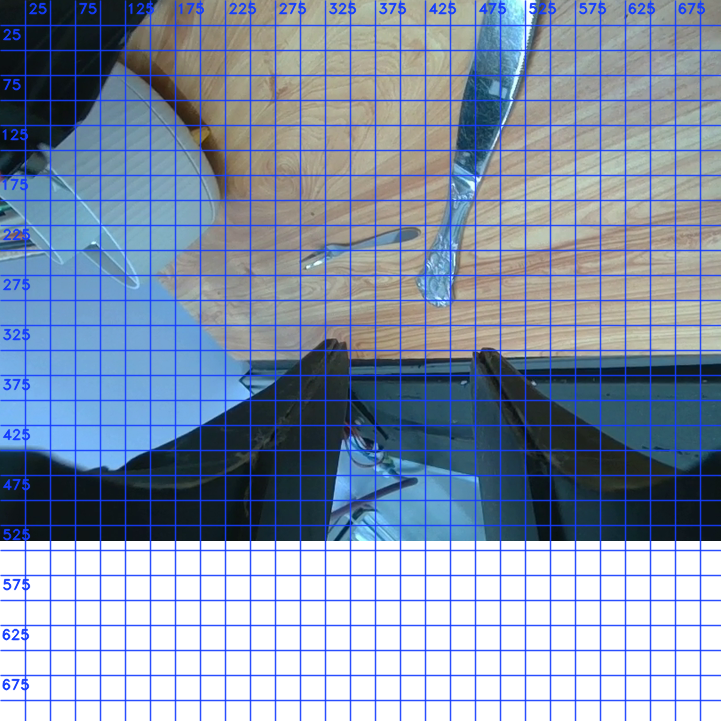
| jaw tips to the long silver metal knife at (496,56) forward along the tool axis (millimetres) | 107 |
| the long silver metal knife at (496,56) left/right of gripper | right |
